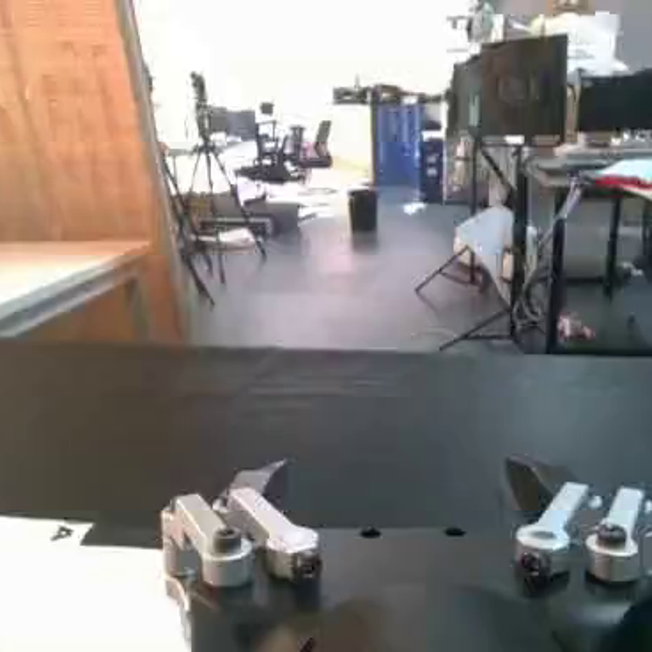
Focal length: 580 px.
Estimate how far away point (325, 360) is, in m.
0.614
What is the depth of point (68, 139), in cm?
143.6
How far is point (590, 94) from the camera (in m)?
3.955
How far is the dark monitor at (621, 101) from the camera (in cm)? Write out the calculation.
Physical span ≈ 36.3 cm
Edge pixels: (621, 75), (621, 130)
Span in the image = 130 - 75 = 55 px
Distance = focal length × physical span / span in the image = 580 × 36.3 / 55 = 382.8 cm
